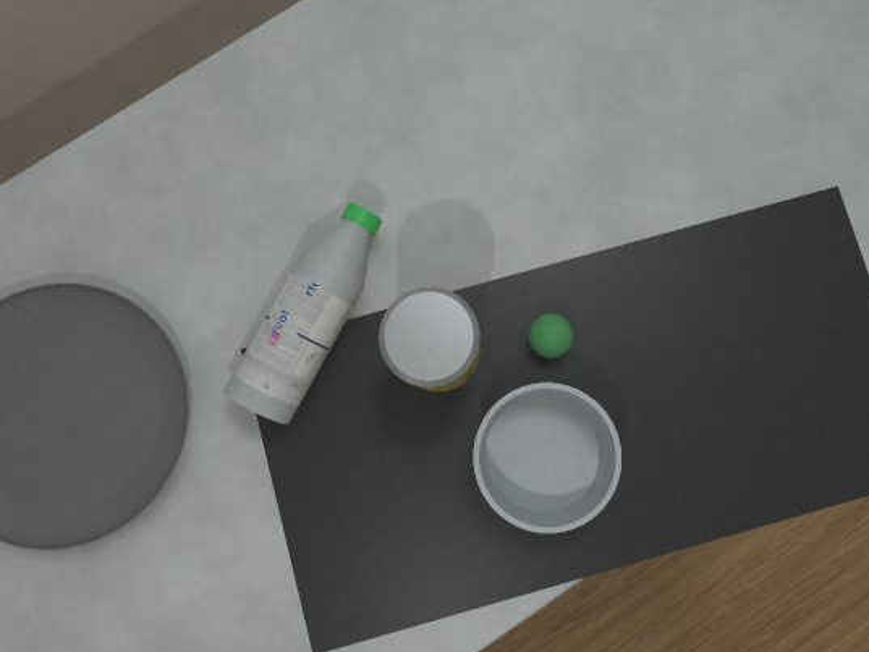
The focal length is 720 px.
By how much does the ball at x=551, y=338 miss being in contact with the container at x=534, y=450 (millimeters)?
23mm
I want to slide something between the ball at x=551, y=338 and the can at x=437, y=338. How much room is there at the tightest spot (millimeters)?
39mm
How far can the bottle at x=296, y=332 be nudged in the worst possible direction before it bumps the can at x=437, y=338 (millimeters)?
41mm
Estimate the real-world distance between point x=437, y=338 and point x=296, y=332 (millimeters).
128mm
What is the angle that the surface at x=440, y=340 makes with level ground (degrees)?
0°
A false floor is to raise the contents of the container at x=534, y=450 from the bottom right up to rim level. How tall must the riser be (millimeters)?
44mm
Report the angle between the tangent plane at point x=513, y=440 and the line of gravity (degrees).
90°
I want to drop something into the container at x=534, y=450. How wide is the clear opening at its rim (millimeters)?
100mm
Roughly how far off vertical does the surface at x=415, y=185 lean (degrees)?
90°
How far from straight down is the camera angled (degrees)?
8°
